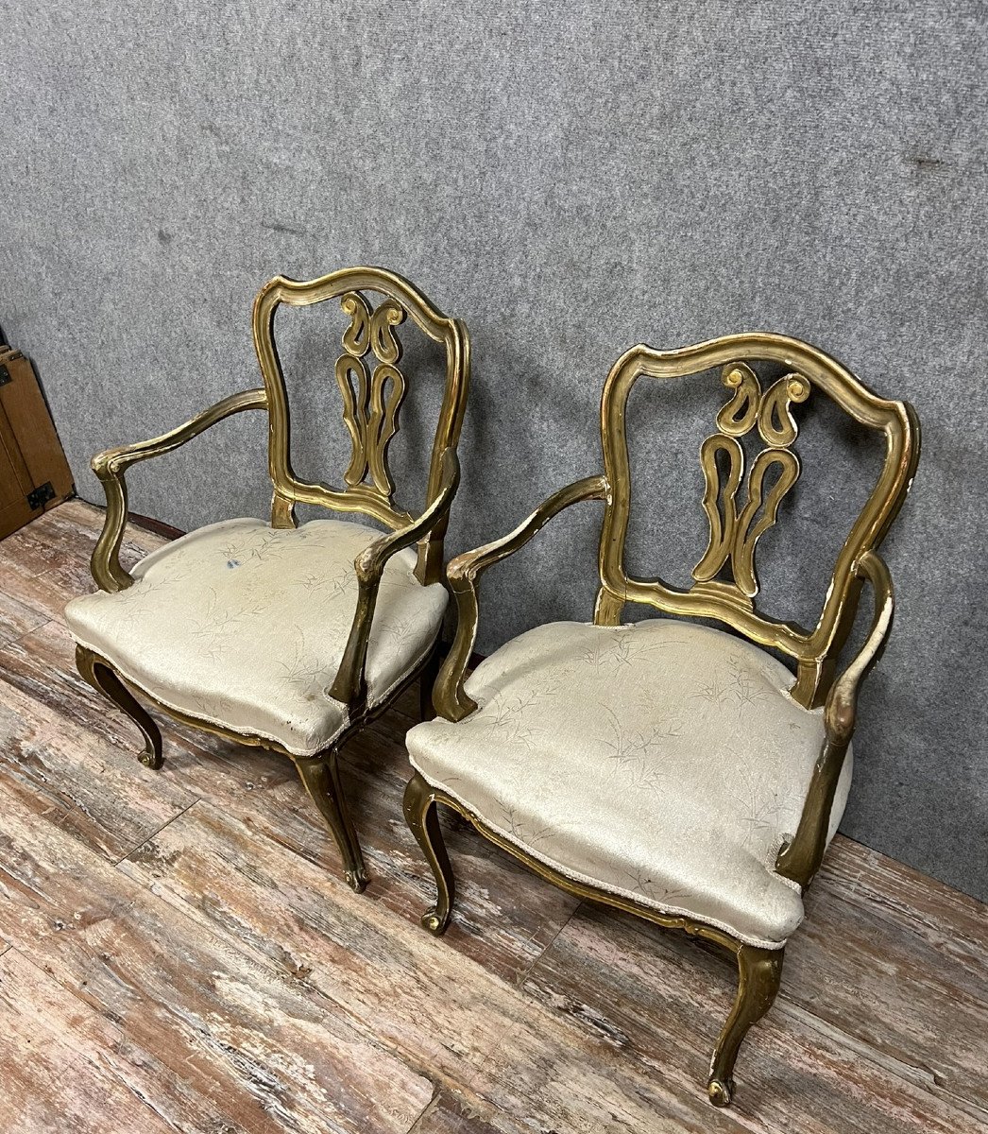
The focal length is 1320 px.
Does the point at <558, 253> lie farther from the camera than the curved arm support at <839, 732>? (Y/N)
Y
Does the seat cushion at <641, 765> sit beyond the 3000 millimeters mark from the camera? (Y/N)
N
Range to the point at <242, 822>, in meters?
2.044 meters
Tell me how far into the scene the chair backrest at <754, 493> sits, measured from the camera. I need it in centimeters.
170.0 centimeters
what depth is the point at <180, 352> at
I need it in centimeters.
238.5 centimeters
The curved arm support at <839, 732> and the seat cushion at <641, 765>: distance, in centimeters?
24.6 centimeters
